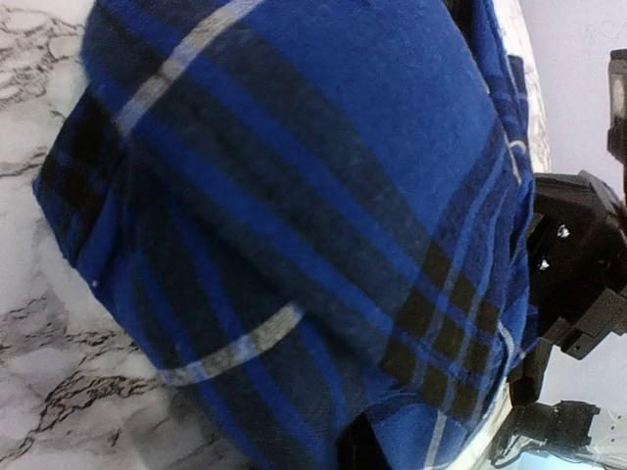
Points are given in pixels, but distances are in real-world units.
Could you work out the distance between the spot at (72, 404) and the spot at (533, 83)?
Approx. 23.5 in
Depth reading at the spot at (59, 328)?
Approx. 2.9 in
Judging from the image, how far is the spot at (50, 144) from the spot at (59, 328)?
Approx. 2.1 in
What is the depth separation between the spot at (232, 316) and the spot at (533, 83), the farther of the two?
Approx. 13.3 in
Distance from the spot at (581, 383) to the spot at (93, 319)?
Approx. 32.4 in
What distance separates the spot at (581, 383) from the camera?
Approx. 20.3 in
